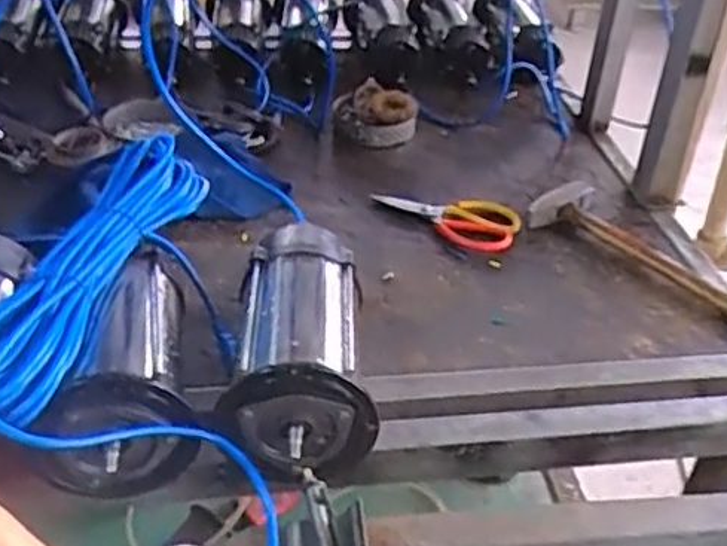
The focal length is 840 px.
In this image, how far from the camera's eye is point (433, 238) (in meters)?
1.093

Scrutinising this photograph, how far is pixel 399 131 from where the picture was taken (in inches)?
50.67

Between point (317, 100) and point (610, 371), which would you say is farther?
point (317, 100)

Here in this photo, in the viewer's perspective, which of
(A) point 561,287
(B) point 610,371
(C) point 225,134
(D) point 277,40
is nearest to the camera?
(B) point 610,371

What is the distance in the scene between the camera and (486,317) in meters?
0.975

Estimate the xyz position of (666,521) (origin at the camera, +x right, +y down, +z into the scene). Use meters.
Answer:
(0.275, 0.225, 0.753)

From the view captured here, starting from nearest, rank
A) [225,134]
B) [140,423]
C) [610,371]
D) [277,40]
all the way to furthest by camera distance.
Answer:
[140,423] < [610,371] < [225,134] < [277,40]

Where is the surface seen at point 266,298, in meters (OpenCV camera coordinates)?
(-0.092, 0.024, 0.807)

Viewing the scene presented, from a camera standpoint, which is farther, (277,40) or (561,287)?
(277,40)

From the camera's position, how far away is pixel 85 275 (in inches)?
29.32

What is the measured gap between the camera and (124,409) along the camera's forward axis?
2.275 ft

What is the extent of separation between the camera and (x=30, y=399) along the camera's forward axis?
66.4 cm

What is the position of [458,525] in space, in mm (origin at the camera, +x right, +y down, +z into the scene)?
(84, 223, 737)

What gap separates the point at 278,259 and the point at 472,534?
1.070 feet

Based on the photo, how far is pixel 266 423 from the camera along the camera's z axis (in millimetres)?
730

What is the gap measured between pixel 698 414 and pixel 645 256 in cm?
27.0

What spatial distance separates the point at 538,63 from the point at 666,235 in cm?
42.9

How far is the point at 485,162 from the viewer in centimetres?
129.5

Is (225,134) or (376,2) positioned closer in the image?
(225,134)

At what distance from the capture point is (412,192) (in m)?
1.141

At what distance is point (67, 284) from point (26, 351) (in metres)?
0.073

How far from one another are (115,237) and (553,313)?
50.1 centimetres

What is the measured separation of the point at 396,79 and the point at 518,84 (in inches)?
8.20
